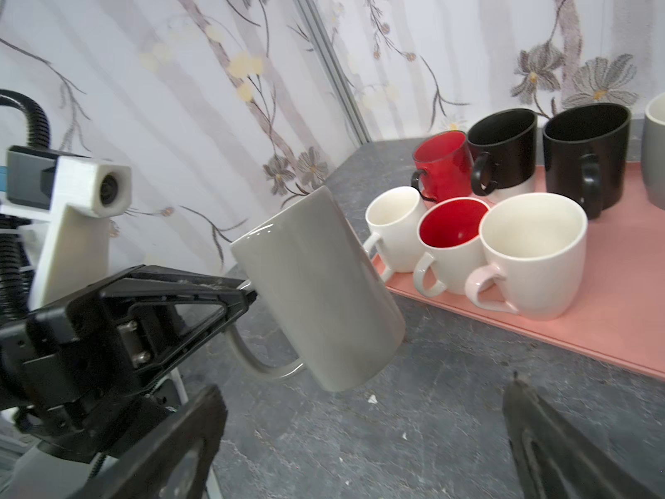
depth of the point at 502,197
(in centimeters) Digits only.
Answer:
38.3
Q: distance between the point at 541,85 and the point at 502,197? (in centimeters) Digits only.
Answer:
28.0
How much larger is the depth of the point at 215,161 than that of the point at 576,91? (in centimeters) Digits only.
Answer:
24.9
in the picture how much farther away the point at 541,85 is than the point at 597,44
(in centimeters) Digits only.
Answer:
8.8
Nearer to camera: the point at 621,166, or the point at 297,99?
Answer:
point at 621,166
